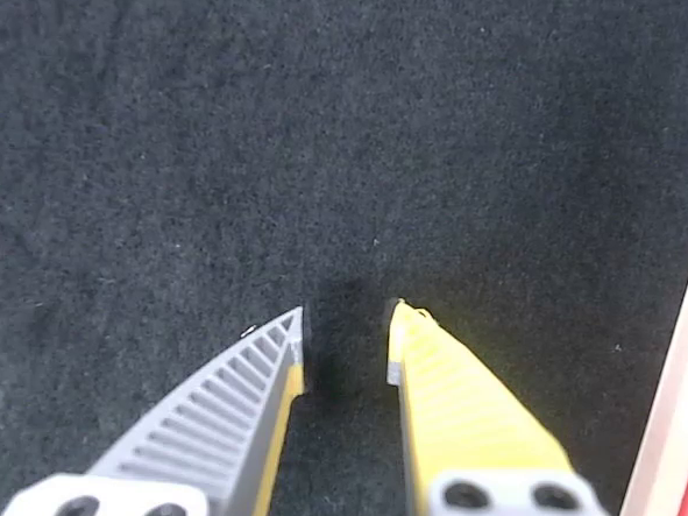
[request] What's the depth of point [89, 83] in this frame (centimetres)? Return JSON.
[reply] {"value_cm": 13}
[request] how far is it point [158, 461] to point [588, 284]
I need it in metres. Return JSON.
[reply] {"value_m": 0.12}
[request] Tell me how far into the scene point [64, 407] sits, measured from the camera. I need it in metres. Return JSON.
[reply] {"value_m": 0.13}
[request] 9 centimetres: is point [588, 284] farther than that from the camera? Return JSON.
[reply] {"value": true}
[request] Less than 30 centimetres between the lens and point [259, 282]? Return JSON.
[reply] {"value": true}
